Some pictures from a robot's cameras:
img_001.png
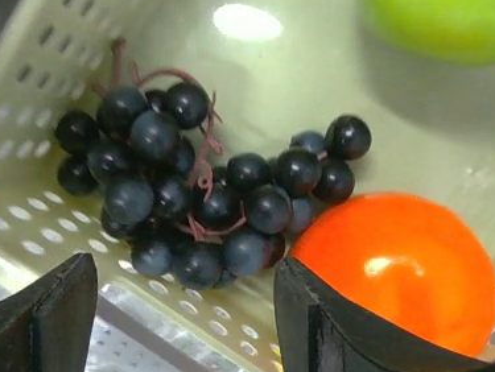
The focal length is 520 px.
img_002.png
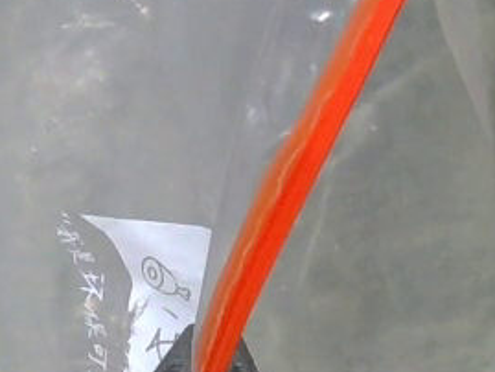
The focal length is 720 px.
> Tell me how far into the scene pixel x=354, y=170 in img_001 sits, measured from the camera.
About 23.6 cm.
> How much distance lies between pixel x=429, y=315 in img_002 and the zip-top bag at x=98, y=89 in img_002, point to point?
Close to 18.5 cm.
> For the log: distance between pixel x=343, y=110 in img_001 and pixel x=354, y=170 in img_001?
Close to 2.7 cm.
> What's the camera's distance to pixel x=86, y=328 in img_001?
Depth: 13.4 cm.
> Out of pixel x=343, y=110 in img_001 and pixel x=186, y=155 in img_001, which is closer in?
Pixel x=186, y=155 in img_001 is in front.
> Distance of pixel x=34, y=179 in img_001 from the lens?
It's roughly 21.0 cm from the lens.
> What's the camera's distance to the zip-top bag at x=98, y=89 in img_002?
Roughly 34.4 cm.
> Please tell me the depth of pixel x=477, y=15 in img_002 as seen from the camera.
Pixel x=477, y=15 in img_002 sits about 33.7 cm away.
